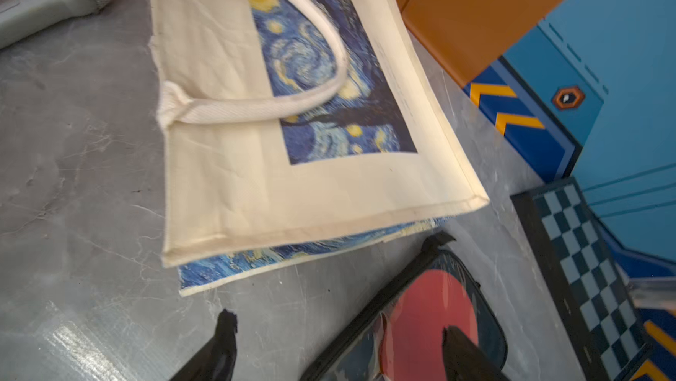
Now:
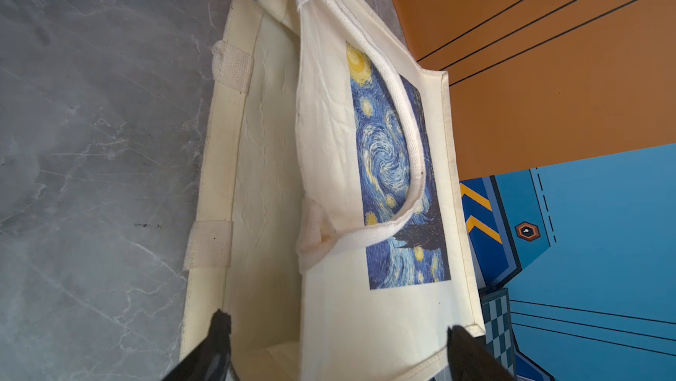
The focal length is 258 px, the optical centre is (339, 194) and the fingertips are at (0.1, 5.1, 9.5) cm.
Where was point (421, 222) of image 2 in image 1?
[357, 105]
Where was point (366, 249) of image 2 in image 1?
[284, 135]
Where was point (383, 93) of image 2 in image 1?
[294, 10]
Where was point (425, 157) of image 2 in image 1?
[360, 49]
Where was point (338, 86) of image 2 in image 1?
[232, 16]
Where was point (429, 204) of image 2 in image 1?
[371, 89]
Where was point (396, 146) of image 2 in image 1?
[317, 48]
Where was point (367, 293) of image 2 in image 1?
[287, 168]
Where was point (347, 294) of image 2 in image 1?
[255, 166]
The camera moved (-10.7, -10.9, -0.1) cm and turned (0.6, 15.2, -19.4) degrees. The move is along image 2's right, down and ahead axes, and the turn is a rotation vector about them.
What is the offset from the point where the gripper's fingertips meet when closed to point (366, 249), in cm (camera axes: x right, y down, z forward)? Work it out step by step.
In image 1: (284, 135)
Lens distortion: small
Without the rotation = (284, 135) rotated by (-0.6, -15.2, 19.4) degrees = (233, 105)
Disparity in y = 105 − 249 = -144 px
Pixels from centre = 105 − 194 = -89 px
Depth = (focal length × move down − pixels from centre × move ahead) ÷ disparity = (258 × (-10.9) − (-89) × (-0.1)) ÷ (-144) = (-2812.2 − 8.9) ÷ (-144) = -2821.1 ÷ (-144) = 19.6 cm
Right of the camera ≈ 2.1 cm
Down from the camera ≈ 3.9 cm
From the fingertips = (right, down, depth) − fingertips = (2.1, 3.9, 19.6) − (0.1, 5.1, 9.5) = (2.0, -1.2, 10.1) cm
Between the fingers? no
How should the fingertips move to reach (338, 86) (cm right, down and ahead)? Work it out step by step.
In image 1: (232, 16)
Lens distortion: small
Without the rotation = (232, 16) rotated by (-0.6, -15.2, 19.4) degrees = (221, -42)
Disparity in y = -42 − 86 = -128 px
Pixels from centre = -42 − 194 = -236 px
Depth = (focal length × move down − pixels from centre × move ahead) ÷ disparity = (258 × (-10.9) − (-236) × (-0.1)) ÷ (-128) = (-2812.2 − 23.6) ÷ (-128) = -2835.8 ÷ (-128) = 22.2 cm
Right of the camera ≈ -0.1 cm
Down from the camera ≈ -8.7 cm
From the fingertips = (right, down, depth) − fingertips = (-0.1, -8.7, 22.2) − (0.1, 5.1, 9.5) = (-0.2, -13.8, 12.7) cm
Between the fingers? no
